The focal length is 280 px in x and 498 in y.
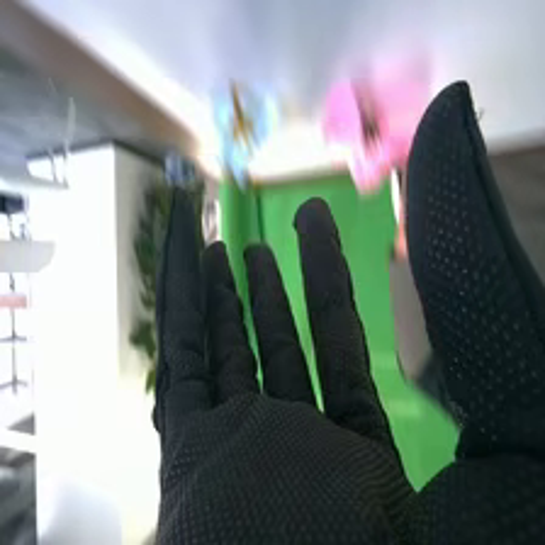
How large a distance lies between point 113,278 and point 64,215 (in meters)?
0.676

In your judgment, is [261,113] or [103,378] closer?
[261,113]

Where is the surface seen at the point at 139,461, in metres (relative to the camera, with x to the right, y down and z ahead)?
(-1.390, 1.101, 2.807)

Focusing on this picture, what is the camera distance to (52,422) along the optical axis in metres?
2.885

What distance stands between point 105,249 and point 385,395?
8.798 feet

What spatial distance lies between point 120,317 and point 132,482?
0.954 metres

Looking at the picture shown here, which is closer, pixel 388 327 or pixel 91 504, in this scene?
pixel 388 327

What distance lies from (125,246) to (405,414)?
2.604 metres

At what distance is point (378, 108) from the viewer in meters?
0.168

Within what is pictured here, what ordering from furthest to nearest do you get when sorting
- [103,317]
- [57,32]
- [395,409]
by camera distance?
[103,317], [395,409], [57,32]

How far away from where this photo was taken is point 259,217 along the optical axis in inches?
53.25

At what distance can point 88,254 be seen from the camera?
274.5 centimetres

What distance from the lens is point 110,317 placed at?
2.707 metres

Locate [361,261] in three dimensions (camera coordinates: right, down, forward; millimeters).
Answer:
(379, -23, 1209)

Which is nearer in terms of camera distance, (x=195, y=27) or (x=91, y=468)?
(x=195, y=27)

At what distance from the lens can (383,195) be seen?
1.194 metres

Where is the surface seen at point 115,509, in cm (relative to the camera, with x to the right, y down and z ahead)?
(-159.5, 134.4, 272.2)

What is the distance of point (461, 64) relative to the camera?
0.136 m

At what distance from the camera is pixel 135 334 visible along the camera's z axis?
9.135ft

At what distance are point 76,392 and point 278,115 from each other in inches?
134.35

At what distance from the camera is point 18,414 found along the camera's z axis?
336.0cm

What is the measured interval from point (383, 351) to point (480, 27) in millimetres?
1164

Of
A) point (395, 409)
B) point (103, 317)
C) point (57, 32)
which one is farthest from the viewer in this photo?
point (103, 317)
